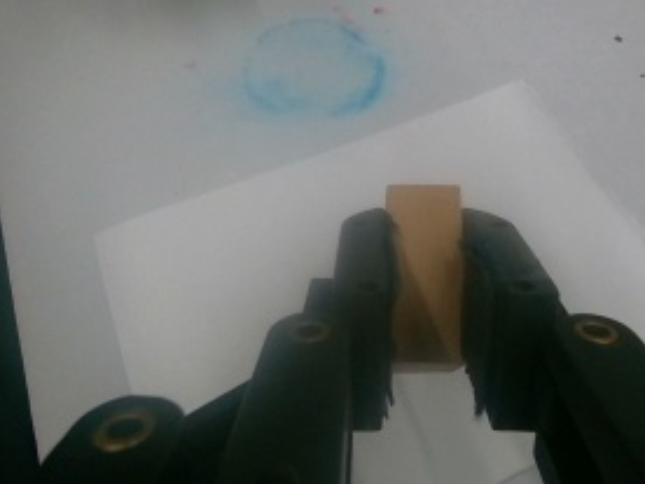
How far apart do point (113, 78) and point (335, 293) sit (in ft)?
0.45

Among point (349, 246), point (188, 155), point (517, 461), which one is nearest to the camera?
point (349, 246)

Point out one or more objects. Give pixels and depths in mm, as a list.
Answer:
- paper sheet [239,298]: 145 mm
- wooden block [424,274]: 96 mm

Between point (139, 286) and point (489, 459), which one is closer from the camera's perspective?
point (489, 459)

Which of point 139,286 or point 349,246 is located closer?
point 349,246

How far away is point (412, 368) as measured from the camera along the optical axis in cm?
9.4

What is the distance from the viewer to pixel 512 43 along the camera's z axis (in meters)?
0.18

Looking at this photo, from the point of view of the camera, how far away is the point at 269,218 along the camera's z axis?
0.505 feet

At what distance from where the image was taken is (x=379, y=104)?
169 mm

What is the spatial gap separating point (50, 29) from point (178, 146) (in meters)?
0.07

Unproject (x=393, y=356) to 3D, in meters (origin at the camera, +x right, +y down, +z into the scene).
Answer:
(0.013, 0.021, 0.091)

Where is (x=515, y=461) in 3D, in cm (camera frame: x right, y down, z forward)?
(4.8, 5.5, 12.2)

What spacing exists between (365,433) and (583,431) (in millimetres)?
77

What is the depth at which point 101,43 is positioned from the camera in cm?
18.7

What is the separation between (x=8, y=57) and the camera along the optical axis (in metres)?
0.19

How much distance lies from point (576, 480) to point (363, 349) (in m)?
0.03

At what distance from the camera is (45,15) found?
19.4 cm

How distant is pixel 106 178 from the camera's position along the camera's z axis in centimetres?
16.4
